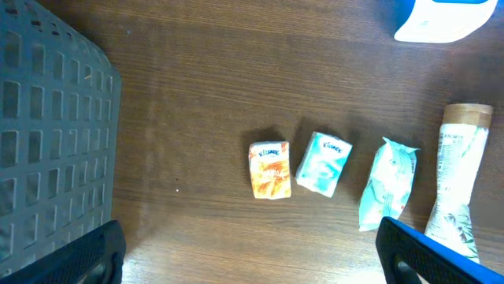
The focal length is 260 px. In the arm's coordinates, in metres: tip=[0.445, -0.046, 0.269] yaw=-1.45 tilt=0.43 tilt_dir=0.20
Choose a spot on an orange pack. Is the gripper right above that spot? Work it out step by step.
Orange pack: pixel (268, 153)
Going straight down, the gripper lands at: (259, 163)
Offset right in the image ≈ 0.012 m
Offset up in the image ≈ 0.014 m
Image right, in the arm's axes = (cos(yaw), sin(yaw)) = (cos(-1.45), sin(-1.45)) = (0.121, -0.993)
Image up, in the arm's axes = (-sin(yaw), cos(yaw)) = (0.993, 0.121)
Move = offset right × image right + offset up × image up = 0.012 × (0.121, -0.993) + 0.014 × (0.993, 0.121) = (0.015, -0.010) m
Target = tip + move = (0.445, -0.046) + (0.015, -0.010) = (0.460, -0.056) m
Distance to move = √(0.015² + (-0.010)²) = 0.018 m
Lined up (within 0.02 m)? 0.018 < 0.02, so yes
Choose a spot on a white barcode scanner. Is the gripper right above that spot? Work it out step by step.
White barcode scanner: pixel (443, 20)
Going straight down, the gripper lands at: (259, 163)
Offset right in the image ≈ 0.217 m
Offset up in the image ≈ 0.175 m
Image right, in the arm's axes = (cos(yaw), sin(yaw)) = (cos(-1.45), sin(-1.45)) = (0.121, -0.993)
Image up, in the arm's axes = (-sin(yaw), cos(yaw)) = (0.993, 0.121)
Move = offset right × image right + offset up × image up = 0.217 × (0.121, -0.993) + 0.175 × (0.993, 0.121) = (0.200, -0.194) m
Target = tip + move = (0.445, -0.046) + (0.200, -0.194) = (0.645, -0.240) m
Distance to move = √(0.200² + (-0.194)²) = 0.279 m
Lined up (within 0.02 m)? 0.279 ≥ 0.02, so no
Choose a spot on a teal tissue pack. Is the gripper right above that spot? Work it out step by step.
Teal tissue pack: pixel (327, 150)
Going straight down, the gripper lands at: (259, 163)
Offset right in the image ≈ 0.090 m
Offset up in the image ≈ 0.018 m
Image right, in the arm's axes = (cos(yaw), sin(yaw)) = (cos(-1.45), sin(-1.45)) = (0.121, -0.993)
Image up, in the arm's axes = (-sin(yaw), cos(yaw)) = (0.993, 0.121)
Move = offset right × image right + offset up × image up = 0.090 × (0.121, -0.993) + 0.018 × (0.993, 0.121) = (0.029, -0.087) m
Target = tip + move = (0.445, -0.046) + (0.029, -0.087) = (0.474, -0.133) m
Distance to move = √(0.029² + (-0.087)²) = 0.092 m
Lined up (within 0.02 m)? 0.092 ≥ 0.02, so no
